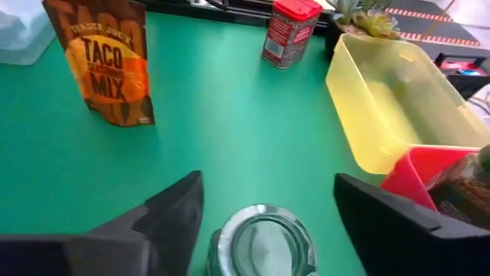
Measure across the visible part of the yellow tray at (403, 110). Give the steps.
Physical size ≈ 14.1 cm
Edge pixels: (340, 117), (445, 77)
Apparent size = √((445 - 340)² + (117 - 77)²) = 112 px
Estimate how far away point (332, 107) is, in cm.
34.1
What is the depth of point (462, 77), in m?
1.465
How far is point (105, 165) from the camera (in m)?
0.231
